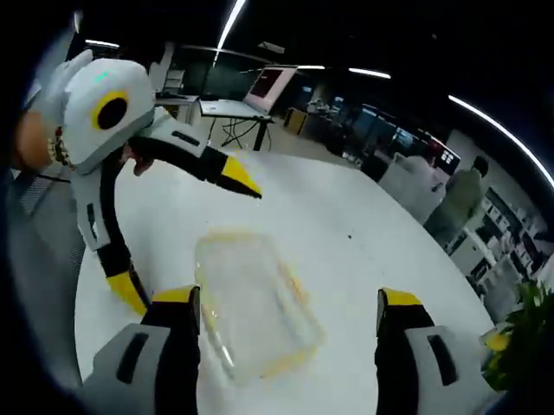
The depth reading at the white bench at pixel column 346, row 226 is 19.2 in.
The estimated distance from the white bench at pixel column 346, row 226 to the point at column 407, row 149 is 187.2 in.
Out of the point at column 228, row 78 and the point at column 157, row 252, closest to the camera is the point at column 157, row 252.
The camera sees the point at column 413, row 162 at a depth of 64.6 in.
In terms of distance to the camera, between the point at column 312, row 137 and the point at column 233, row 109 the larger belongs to the point at column 312, row 137.
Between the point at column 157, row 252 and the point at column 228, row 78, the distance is 218.0 in.
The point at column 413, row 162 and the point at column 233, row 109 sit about 76.5 in from each other.
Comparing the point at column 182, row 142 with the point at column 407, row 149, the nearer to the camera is the point at column 182, row 142.
